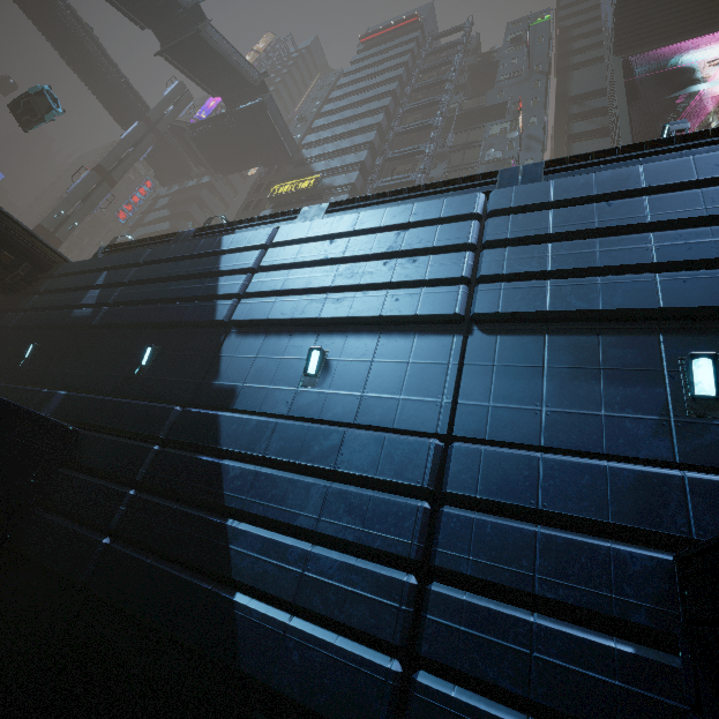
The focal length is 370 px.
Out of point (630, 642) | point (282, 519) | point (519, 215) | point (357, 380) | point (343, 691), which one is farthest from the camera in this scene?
point (519, 215)

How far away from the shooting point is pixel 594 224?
6.71 m

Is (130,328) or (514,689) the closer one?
(514,689)

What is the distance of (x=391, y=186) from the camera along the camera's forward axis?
99.1 ft

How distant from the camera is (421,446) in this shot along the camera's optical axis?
567 centimetres

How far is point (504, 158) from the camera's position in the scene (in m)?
28.7

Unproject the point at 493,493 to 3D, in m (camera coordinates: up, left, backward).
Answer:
(-1.79, -1.79, -4.93)

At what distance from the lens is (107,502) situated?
7529mm

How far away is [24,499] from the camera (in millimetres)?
8169

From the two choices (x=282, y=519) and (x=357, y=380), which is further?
(x=357, y=380)

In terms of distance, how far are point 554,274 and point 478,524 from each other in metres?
4.47

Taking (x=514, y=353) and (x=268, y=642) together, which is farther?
(x=514, y=353)

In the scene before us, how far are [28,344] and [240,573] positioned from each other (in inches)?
546

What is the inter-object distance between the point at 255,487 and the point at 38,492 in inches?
232

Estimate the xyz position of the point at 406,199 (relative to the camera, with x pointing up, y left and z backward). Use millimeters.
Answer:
(4460, -1317, -10298)

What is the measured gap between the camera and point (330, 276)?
28.9ft

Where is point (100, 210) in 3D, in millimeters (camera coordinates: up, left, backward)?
(25514, 44286, -63557)

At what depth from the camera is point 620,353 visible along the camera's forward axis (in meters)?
5.51

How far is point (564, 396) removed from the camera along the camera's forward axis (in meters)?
5.48

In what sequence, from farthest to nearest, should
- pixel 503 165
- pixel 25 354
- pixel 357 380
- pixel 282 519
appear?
1. pixel 503 165
2. pixel 25 354
3. pixel 357 380
4. pixel 282 519

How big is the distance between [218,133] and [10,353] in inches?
1350

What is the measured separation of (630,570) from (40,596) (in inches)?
391

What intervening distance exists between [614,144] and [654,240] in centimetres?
2753
